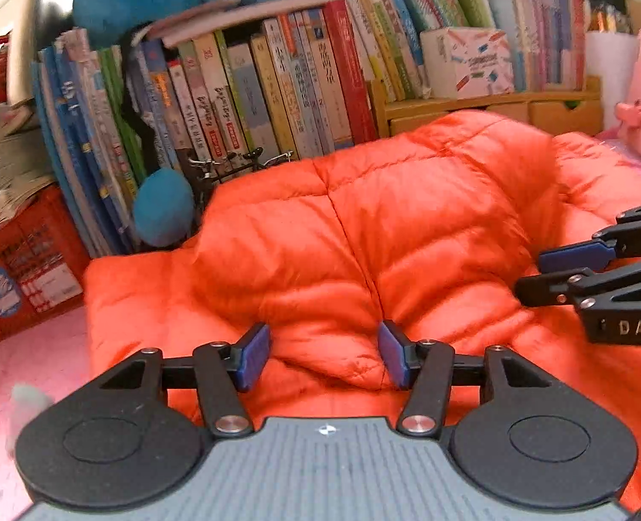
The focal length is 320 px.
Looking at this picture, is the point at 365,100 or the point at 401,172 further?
the point at 365,100

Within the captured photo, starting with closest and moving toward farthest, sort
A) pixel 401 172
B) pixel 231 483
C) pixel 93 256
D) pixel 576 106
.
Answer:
pixel 231 483 < pixel 401 172 < pixel 93 256 < pixel 576 106

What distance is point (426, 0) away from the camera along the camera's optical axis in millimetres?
323

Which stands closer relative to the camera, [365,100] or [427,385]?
[427,385]

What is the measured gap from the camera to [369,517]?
35 mm

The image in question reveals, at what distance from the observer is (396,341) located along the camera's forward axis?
0.11 m

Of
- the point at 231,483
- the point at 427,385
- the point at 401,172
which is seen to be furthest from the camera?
the point at 401,172

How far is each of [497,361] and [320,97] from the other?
354mm

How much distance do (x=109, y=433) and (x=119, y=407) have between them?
0.01 meters

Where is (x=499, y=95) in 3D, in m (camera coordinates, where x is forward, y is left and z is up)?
(0.357, -0.254, 0.235)

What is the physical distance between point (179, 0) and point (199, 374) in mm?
376

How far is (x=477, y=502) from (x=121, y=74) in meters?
0.40

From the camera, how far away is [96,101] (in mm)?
244

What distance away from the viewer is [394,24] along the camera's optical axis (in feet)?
1.10

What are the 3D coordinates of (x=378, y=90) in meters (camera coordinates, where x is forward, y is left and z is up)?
(0.341, -0.070, 0.205)

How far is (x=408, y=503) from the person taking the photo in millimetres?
36

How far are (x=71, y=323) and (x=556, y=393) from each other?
354 mm

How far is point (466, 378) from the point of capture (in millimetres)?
85

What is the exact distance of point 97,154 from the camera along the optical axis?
26.8 cm

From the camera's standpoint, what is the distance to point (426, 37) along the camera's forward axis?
310 millimetres

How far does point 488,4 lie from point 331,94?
308 millimetres

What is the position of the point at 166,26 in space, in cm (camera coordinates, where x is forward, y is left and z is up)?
(24.7, 17.0, 25.4)

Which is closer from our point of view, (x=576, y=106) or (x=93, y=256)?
(x=93, y=256)
